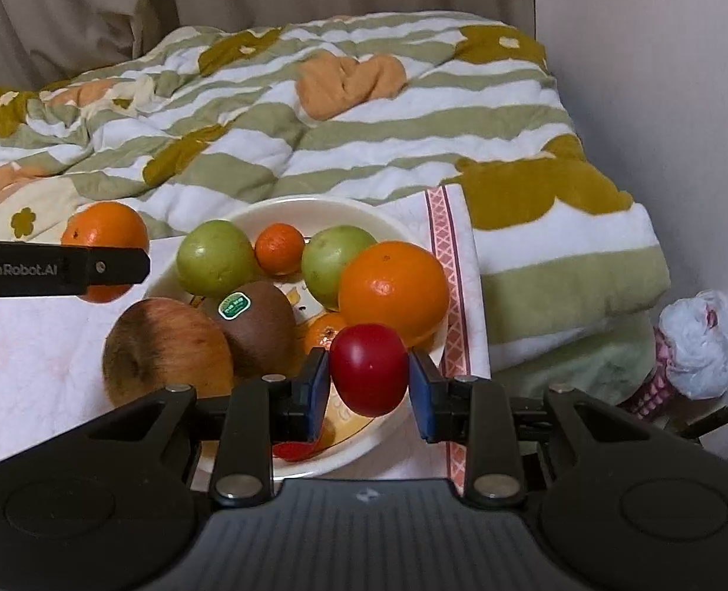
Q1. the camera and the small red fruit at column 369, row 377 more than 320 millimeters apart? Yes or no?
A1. No

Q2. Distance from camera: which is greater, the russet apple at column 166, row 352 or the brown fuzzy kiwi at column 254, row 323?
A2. The brown fuzzy kiwi

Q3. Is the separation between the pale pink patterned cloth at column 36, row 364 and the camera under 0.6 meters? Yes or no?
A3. Yes

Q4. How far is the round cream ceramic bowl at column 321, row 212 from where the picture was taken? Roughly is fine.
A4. 31 centimeters

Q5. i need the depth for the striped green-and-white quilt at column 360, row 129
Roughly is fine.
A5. 73 centimeters

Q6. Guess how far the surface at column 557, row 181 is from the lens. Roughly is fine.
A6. 44 centimeters

